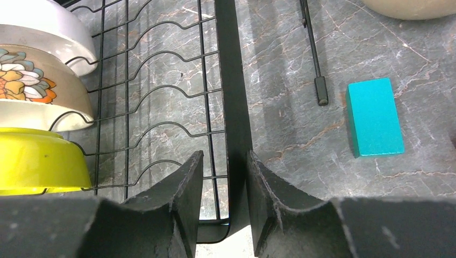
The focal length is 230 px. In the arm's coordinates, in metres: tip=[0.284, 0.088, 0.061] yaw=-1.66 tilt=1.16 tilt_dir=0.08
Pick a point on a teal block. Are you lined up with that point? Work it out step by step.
Teal block: pixel (371, 107)
Where the gripper would land if it went straight down: (248, 163)
Error right in the picture: about 0.092 m
Error up in the picture: about 0.030 m
Picture right, in the arm's axes = (cos(yaw), sin(yaw)) = (cos(-1.66), sin(-1.66)) = (-0.089, -0.996)
Picture up, in the arm's axes = (-sin(yaw), cos(yaw)) = (0.996, -0.089)
Move = error right * picture right + error up * picture up = 0.092 * (-0.089, -0.996) + 0.030 * (0.996, -0.089) = (0.022, -0.094) m
New position = tip + move = (0.284, 0.088) + (0.022, -0.094) = (0.306, -0.006) m
Distance to move = sqrt(0.022^2 + (-0.094)^2) = 0.097 m
Lined up (within 0.02 m)? 0.097 >= 0.02, so no
